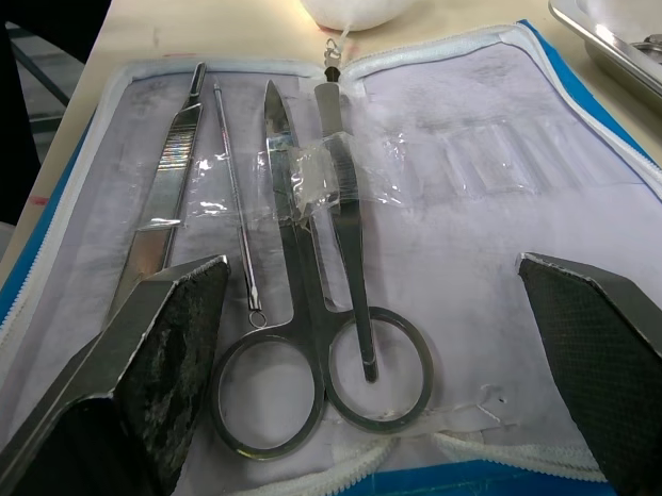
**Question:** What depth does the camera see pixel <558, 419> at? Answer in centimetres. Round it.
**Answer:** 8

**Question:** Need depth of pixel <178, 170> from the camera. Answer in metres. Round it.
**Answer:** 0.13

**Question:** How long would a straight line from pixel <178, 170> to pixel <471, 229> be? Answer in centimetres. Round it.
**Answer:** 9

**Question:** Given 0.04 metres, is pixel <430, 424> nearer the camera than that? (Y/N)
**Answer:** N.

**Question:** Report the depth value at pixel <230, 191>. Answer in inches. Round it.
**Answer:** 5

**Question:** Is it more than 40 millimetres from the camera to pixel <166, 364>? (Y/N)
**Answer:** Y.

